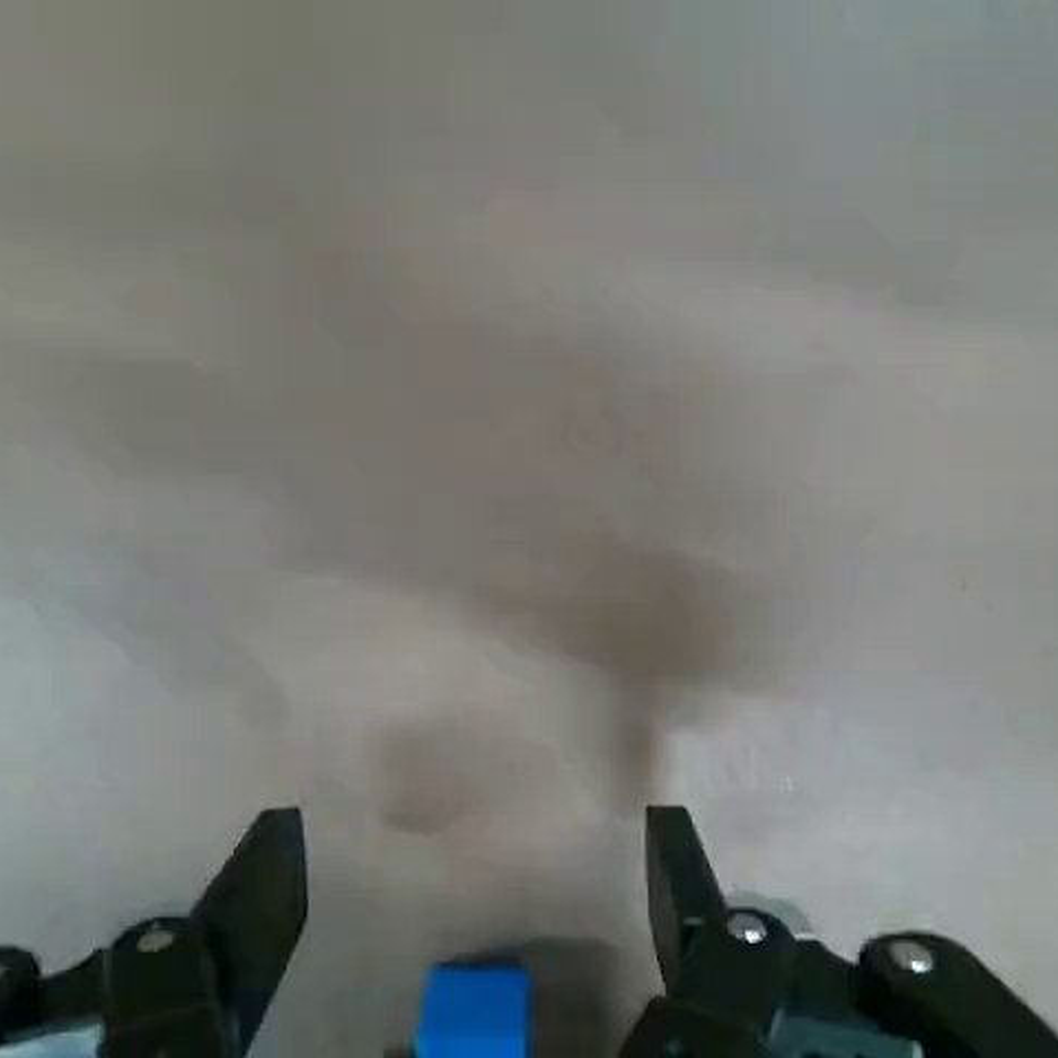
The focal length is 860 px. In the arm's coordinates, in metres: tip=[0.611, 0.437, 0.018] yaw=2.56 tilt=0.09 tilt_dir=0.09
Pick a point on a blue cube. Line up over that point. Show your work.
Blue cube: at (474, 1008)
Spot straight below the gripper: (486, 807)
Gap right in the picture ≈ -0.001 m
Gap up in the picture ≈ -0.032 m
Picture right, in the arm's axes = (cos(yaw), sin(yaw)) = (cos(2.56), sin(2.56)) = (-0.836, 0.549)
Picture up, in the arm's axes = (-sin(yaw), cos(yaw)) = (-0.549, -0.836)
Move = gap right × picture right + gap up × picture up = -0.001 × (-0.836, 0.549) + (-0.032) × (-0.549, -0.836) = (0.018, 0.026) m
Target = tip + move = (0.611, 0.437) + (0.018, 0.026) = (0.629, 0.463) m
Distance to move = √(0.018² + 0.026²) = 0.032 m
Lined up to begin with (within 0.02 m)? 0.032 ≥ 0.02, so no
